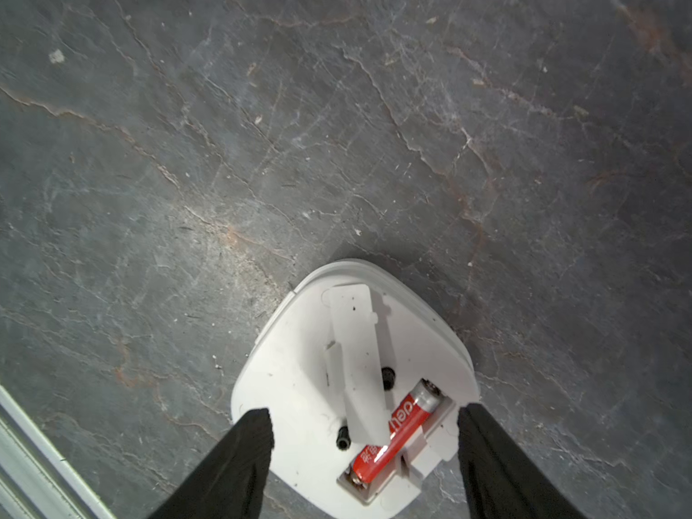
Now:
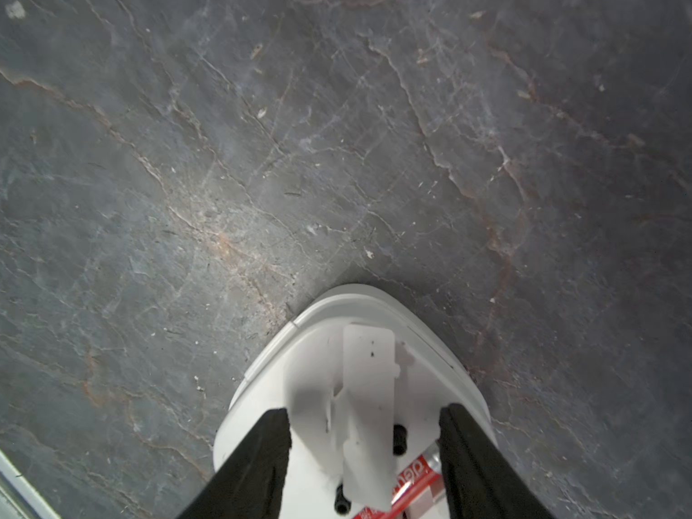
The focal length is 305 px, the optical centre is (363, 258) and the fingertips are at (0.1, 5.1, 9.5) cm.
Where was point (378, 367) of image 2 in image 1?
[360, 318]
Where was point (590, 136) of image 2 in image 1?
[540, 111]
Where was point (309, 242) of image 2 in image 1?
[305, 226]
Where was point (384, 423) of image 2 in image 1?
[373, 367]
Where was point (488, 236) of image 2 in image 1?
[460, 207]
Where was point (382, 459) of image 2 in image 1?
[376, 399]
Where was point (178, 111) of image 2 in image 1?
[190, 125]
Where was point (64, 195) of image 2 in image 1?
[98, 204]
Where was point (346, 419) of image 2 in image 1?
[342, 370]
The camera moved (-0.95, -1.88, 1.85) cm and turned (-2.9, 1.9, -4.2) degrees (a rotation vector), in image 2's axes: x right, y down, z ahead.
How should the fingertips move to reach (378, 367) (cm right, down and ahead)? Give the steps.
Match in image 1: (360, 318)
Lens distortion: small
With the camera's turn undone = (360, 318) rotated by (2.9, -1.9, 4.2) degrees = (346, 301)
Shift in y = 301 - 367 = -66 px
Pixels from centre = 301 - 258 = 43 px
Depth = (focal length × move down - pixels from centre × move ahead) / shift = (305 × (-1.88) - 43 × 1.85) / (-66) = (-573.4 - 79.55) / (-66) = -652.95 / (-66) = 9.9 cm
Right of the camera ≈ 0.5 cm
Down from the camera ≈ 3.3 cm
From the fingertips = (right, down, depth) - fingertips = (0.5, 3.3, 9.9) - (0.1, 5.1, 9.5) = (0.4, -1.8, 0.4) cm
Would closing now pinch that exact spot? maybe
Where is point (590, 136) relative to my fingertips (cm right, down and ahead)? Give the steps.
Match in image 1: (540, 111)
Lens distortion: small
With the camera's turn undone = (540, 111) rotated by (2.9, -1.9, 4.2) degrees = (542, 108)
Shift in x = 542 - 590 = -48 px
Pixels from centre = 542 - 363 = 179 px
Depth = (focal length × move right - pixels from centre × move ahead) / shift = (305 × (-0.95) - 179 × 1.85) / (-48) = (-289.75 - 331.15) / (-48) = -620.9 / (-48) = 12.9 cm
Right of the camera ≈ 9.7 cm
Down from the camera ≈ -4.8 cm
From the fingertips = (right, down, depth) - fingertips = (9.7, -4.8, 12.9) - (0.1, 5.1, 9.5) = (9.6, -9.9, 3.4) cm
Would closing now pinch that exact spot? no
